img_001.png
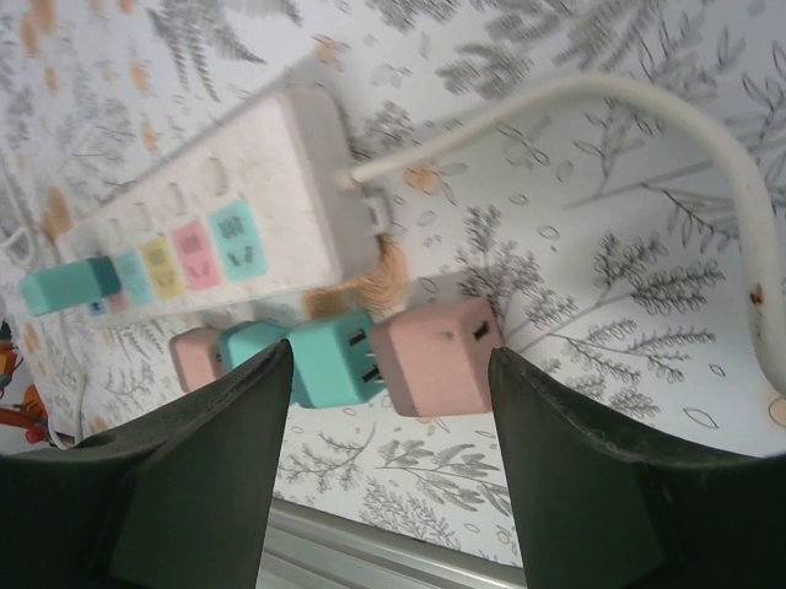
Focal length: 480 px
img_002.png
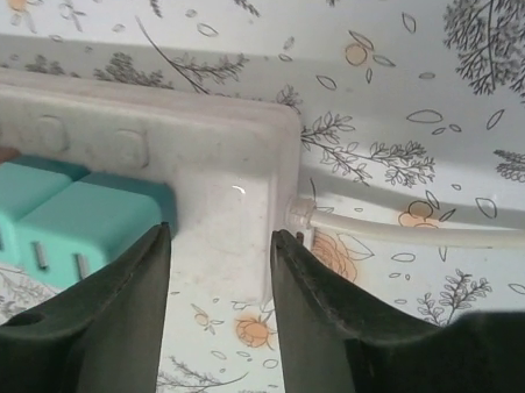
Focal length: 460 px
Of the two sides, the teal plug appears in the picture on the left.
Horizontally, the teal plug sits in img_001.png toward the left.
